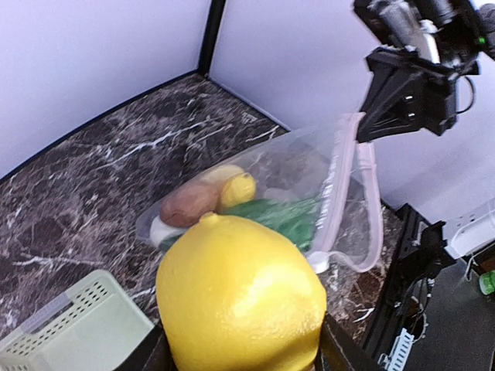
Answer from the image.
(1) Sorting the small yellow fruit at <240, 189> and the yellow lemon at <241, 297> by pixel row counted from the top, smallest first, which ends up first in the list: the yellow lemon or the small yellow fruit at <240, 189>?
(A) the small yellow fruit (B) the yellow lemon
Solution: (A) the small yellow fruit
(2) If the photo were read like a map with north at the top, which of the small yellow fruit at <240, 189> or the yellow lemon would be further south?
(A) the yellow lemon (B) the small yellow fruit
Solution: (A) the yellow lemon
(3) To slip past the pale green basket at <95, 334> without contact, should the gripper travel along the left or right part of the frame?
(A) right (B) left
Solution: (A) right
